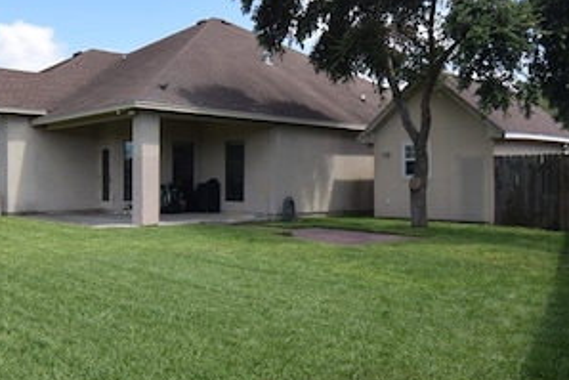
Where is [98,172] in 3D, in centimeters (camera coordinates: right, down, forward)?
(-592, -55, 2046)

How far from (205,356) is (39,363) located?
115 cm

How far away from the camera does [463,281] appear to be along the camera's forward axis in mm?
7928

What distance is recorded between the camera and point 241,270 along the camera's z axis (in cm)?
861

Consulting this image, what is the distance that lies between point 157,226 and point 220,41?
28.3ft

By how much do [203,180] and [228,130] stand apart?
1.83 m

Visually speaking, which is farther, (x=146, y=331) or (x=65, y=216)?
(x=65, y=216)

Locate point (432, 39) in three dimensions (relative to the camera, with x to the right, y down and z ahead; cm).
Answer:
(348, -355, 1517)

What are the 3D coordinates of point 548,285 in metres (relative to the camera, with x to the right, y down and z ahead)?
(3.16, 1.14, 7.73)

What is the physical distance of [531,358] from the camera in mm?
4716

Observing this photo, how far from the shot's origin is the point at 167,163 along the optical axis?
1970cm

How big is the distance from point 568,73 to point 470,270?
25.4 feet

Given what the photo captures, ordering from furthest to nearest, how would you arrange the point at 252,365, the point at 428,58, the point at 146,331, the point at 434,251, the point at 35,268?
1. the point at 428,58
2. the point at 434,251
3. the point at 35,268
4. the point at 146,331
5. the point at 252,365

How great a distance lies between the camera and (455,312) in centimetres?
623

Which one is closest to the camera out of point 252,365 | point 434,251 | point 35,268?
point 252,365

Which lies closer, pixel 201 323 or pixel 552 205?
pixel 201 323

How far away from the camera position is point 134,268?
28.5ft

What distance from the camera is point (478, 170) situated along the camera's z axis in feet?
57.8

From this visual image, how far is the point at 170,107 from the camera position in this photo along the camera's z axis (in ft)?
51.7

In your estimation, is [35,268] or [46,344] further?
[35,268]

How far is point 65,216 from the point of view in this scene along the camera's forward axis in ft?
60.1

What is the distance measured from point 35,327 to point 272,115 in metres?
13.0

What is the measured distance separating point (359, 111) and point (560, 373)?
18287 millimetres
